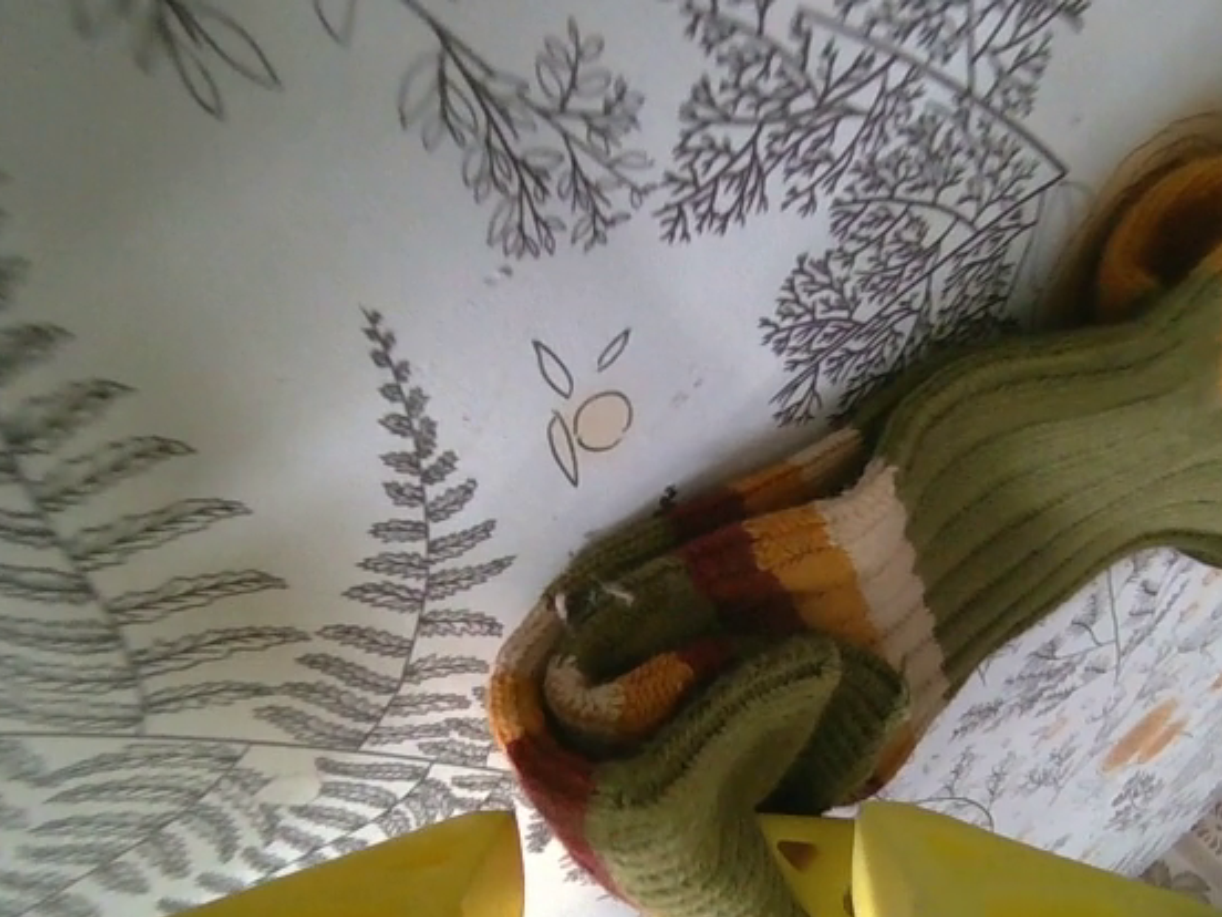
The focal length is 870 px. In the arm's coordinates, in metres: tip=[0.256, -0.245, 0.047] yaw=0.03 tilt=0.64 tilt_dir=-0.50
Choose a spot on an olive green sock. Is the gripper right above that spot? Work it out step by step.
Olive green sock: pixel (1065, 444)
Where the gripper would land: (667, 815)
Gap right in the image: about 0.074 m
Gap up in the image: about 0.013 m
Image right, in the arm's axes = (cos(yaw), sin(yaw)) = (cos(0.03), sin(0.03)) = (1.000, 0.030)
Image up, in the arm's axes = (-sin(yaw), cos(yaw)) = (-0.030, 1.000)
Move = gap right * image right + gap up * image up = 0.074 * (1.000, 0.030) + 0.013 * (-0.030, 1.000) = (0.074, 0.015) m
Goal = tip + move = (0.256, -0.245) + (0.074, 0.015) = (0.330, -0.230) m
Length of the move = sqrt(0.074^2 + 0.015^2) = 0.076 m
Lined up (within 0.02 m)? 0.076 >= 0.02, so no
